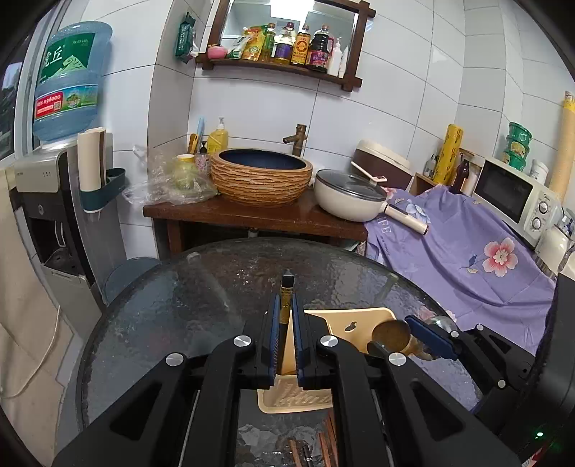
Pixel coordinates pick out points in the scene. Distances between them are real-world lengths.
Prompt: Please give distance of pixel (x=103, y=229) from pixel (x=262, y=125).
Response: Approx. 82.2 cm.

Prompt: distance pixel (x=305, y=101) and pixel (x=153, y=91)
Response: Approx. 68.0 cm.

Prompt: What's the range from the camera to pixel (x=103, y=229)?
Response: Approx. 58.7 cm.

Prompt: How far into the scene is pixel (x=420, y=348), counting from the camera?
Response: Approx. 16.5 cm.

Prompt: Which is farther out, pixel (x=435, y=163) or pixel (x=387, y=89)?
Response: Pixel (x=435, y=163).

